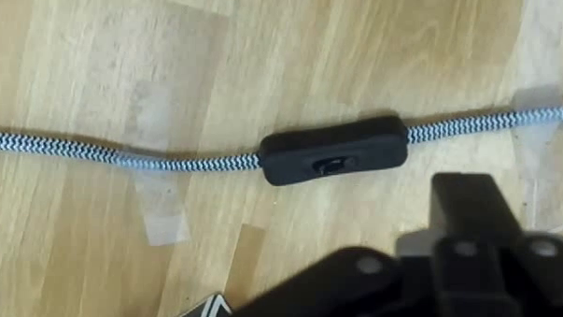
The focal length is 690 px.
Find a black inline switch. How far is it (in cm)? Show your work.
Pixel: (359, 146)
Endpoints: (261, 162), (406, 138)
Span in the image = √((406 - 261)² + (162 - 138)²) = 147 px
Physical span ≈ 5.7 cm
Distance from the camera = focal length × physical span / span in the image = 690 × 5.7 / 147 = 26.8 cm
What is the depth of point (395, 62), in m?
0.276
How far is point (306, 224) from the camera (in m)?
0.292
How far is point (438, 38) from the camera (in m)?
0.274
